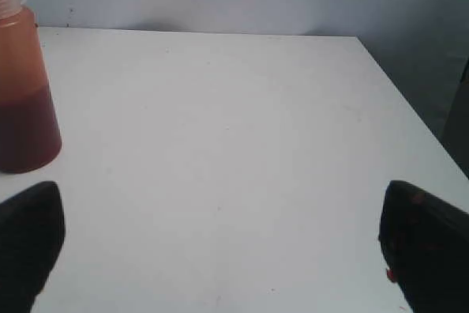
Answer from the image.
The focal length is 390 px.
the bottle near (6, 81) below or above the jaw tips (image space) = above
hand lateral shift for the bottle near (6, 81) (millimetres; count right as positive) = -174
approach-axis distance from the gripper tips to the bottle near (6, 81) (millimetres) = 220
